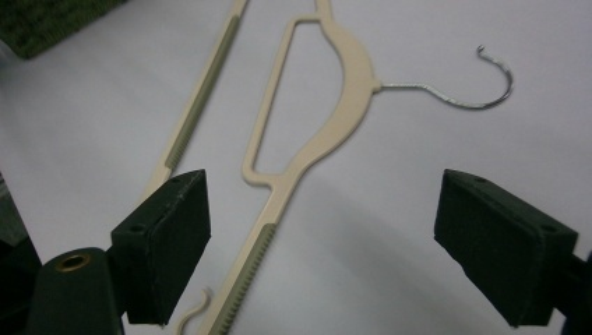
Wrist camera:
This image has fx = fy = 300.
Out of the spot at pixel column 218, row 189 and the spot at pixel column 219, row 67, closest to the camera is the spot at pixel column 218, row 189.
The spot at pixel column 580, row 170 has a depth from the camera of 147 mm.
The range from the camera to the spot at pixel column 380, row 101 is 190 mm.
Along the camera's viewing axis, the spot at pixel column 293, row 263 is 147 mm out.
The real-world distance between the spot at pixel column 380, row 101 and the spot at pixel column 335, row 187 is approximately 66 mm.
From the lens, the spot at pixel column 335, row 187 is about 164 mm away.
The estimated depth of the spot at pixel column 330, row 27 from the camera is 233 mm.
